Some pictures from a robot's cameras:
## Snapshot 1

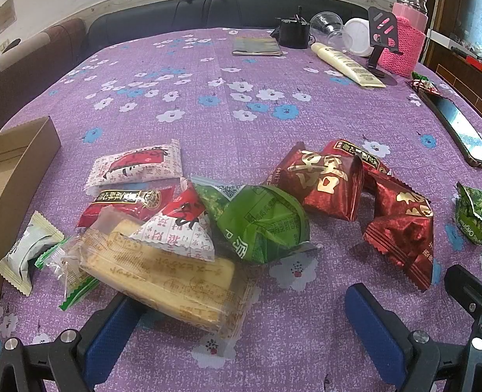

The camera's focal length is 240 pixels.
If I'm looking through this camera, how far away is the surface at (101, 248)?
9.4 cm
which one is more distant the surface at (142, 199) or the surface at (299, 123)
the surface at (299, 123)
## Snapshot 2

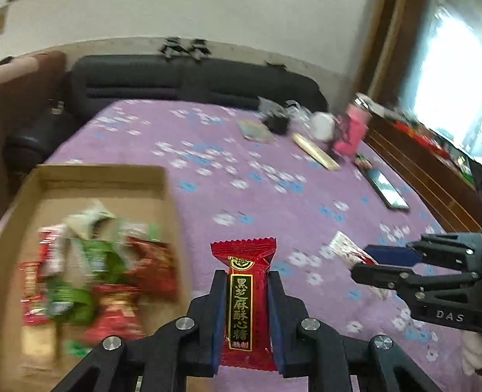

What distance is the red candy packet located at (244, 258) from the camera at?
12.9 cm
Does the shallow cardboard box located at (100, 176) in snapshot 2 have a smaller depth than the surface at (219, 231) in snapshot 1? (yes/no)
no
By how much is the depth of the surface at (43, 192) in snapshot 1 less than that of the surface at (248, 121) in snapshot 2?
51.3 cm
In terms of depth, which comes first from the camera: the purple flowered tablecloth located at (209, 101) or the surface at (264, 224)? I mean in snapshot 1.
the surface at (264, 224)
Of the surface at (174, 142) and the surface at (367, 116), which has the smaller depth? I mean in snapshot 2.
the surface at (174, 142)
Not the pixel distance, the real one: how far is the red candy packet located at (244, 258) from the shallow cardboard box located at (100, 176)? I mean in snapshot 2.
26.9 cm
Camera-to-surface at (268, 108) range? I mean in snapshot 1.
22.0 cm
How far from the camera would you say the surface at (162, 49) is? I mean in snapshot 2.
134.0 cm
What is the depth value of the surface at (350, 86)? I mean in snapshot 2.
179.4 cm
